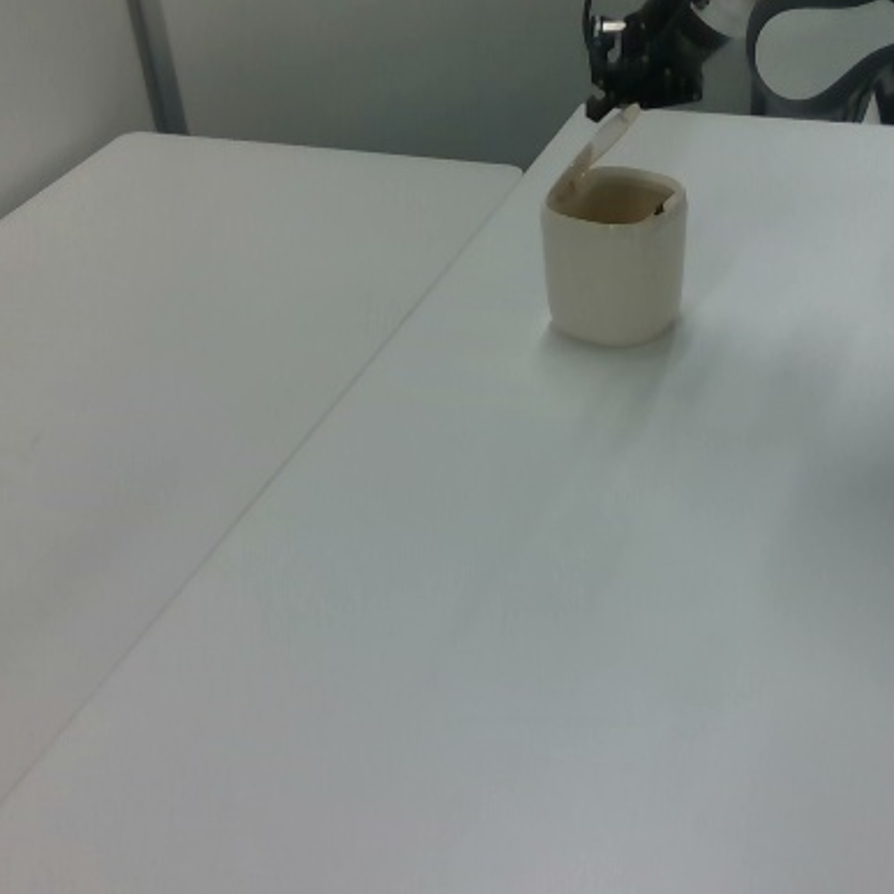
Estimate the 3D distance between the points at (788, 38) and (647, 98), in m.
0.275
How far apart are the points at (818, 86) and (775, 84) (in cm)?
3.5
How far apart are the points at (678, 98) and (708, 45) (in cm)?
9.8
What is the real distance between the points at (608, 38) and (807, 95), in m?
0.253
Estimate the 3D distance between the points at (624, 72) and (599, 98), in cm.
5.2
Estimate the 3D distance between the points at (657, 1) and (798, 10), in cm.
20.4
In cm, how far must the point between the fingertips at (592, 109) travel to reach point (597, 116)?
1.3
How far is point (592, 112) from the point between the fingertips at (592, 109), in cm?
1.6
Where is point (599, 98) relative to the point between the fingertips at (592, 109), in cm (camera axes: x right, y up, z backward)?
0.5, 0.4, 2.6
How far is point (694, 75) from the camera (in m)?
1.272
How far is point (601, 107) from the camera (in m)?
1.311
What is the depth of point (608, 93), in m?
1.291
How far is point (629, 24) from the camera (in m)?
1.230
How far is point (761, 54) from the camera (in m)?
1.053
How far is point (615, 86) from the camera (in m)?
1.282
